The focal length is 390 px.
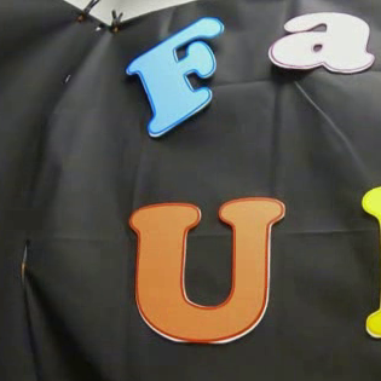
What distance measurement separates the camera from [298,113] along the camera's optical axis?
60.6cm

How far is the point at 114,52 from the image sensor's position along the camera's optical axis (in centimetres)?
79.8

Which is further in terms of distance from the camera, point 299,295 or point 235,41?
point 235,41

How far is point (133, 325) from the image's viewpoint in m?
0.59

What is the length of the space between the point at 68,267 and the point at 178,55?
483mm

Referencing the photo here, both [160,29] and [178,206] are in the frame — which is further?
[160,29]

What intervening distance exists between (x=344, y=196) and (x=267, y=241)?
133mm

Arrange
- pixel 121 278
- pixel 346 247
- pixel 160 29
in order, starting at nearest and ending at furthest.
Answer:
pixel 346 247, pixel 121 278, pixel 160 29

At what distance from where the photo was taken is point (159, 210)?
632mm

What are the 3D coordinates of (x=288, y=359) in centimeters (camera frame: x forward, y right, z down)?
(48.4, 12.8, 27.0)

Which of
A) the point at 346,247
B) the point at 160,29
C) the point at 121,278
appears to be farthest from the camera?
the point at 160,29

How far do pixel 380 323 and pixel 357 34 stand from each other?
1.883 feet

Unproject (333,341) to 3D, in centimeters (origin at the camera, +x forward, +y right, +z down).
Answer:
(46.5, 18.9, 23.6)

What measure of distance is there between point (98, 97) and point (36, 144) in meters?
0.15

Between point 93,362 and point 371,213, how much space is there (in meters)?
0.53

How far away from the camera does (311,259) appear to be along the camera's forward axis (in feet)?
1.69

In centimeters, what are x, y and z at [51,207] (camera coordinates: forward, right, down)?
(67.3, -25.4, 1.8)

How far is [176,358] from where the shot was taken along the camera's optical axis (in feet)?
1.80

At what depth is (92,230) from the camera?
0.65m

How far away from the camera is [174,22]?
78.4 cm

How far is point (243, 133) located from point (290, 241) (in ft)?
0.72

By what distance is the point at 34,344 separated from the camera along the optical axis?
2.047 feet

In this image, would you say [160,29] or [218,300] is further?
[160,29]
